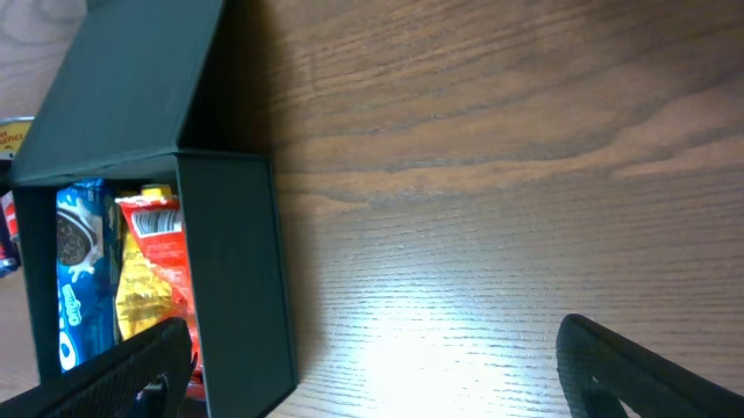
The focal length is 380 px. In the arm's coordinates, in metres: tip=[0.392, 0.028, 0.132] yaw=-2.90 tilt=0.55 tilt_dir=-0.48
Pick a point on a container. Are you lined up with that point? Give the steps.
Container: at (234, 292)
Where the gripper would land: (470, 250)
Offset right in the image: about -0.136 m
Offset up in the image: about -0.029 m
Image right, in the arm's axes = (cos(yaw), sin(yaw)) = (cos(-2.90), sin(-2.90)) = (-0.971, -0.239)
Image up, in the arm's axes = (-sin(yaw), cos(yaw)) = (0.239, -0.971)
Move = offset right * image right + offset up * image up = -0.136 * (-0.971, -0.239) + (-0.029) * (0.239, -0.971) = (0.125, 0.061) m
Goal = tip + move = (0.392, 0.028) + (0.125, 0.061) = (0.517, 0.089) m
Length of the move = sqrt(0.125^2 + 0.061^2) = 0.139 m
Lined up (within 0.02 m)? 0.139 >= 0.02, so no
